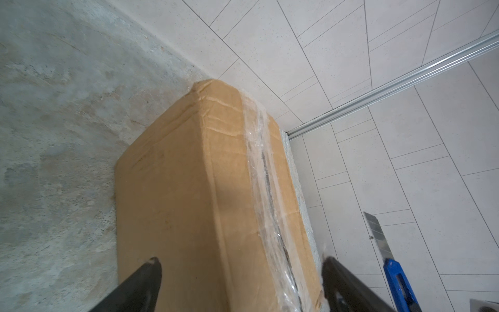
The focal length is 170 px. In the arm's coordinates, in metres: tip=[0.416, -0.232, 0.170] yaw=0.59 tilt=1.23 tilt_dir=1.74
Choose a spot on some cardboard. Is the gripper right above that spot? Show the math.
Cardboard: pixel (186, 218)
Where the gripper would land: (227, 268)
Gap right in the image ≈ -0.015 m
Gap up in the image ≈ 0.028 m
Image right, in the arm's axes = (cos(yaw), sin(yaw)) = (cos(0.59), sin(0.59)) = (0.831, 0.556)
Image up, in the arm's axes = (-sin(yaw), cos(yaw)) = (-0.556, 0.831)
Move = gap right × image right + gap up × image up = -0.015 × (0.831, 0.556) + 0.028 × (-0.556, 0.831) = (-0.028, 0.015) m
Target = tip + move = (0.416, -0.232) + (-0.028, 0.015) = (0.388, -0.217) m
Distance to move = √((-0.028)² + 0.015²) = 0.032 m
Lined up (within 0.02 m)? 0.032 ≥ 0.02, so no
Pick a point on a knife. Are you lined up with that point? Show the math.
Knife: pixel (404, 298)
Where the gripper would land: (227, 268)
Gap right in the image ≈ 0.216 m
Gap up in the image ≈ -0.019 m
Image right, in the arm's axes = (cos(yaw), sin(yaw)) = (cos(0.59), sin(0.59)) = (0.831, 0.556)
Image up, in the arm's axes = (-sin(yaw), cos(yaw)) = (-0.556, 0.831)
Move = gap right × image right + gap up × image up = 0.216 × (0.831, 0.556) + (-0.019) × (-0.556, 0.831) = (0.190, 0.104) m
Target = tip + move = (0.416, -0.232) + (0.190, 0.104) = (0.606, -0.128) m
Distance to move = √(0.190² + 0.104²) = 0.217 m
Lined up (within 0.02 m)? 0.217 ≥ 0.02, so no
